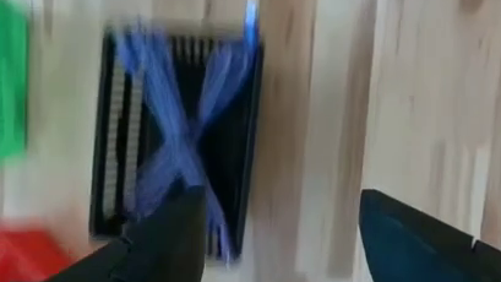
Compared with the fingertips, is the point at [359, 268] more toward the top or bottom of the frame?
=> The point at [359, 268] is nearer the bottom of the frame than the fingertips.
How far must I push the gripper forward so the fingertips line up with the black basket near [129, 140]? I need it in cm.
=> 19.0 centimetres forward.
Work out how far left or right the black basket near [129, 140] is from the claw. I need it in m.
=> 0.102 metres to the left or so.
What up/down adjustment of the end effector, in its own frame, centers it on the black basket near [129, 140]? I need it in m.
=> The gripper should go 0.045 metres down.
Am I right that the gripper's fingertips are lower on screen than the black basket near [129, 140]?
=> Yes.
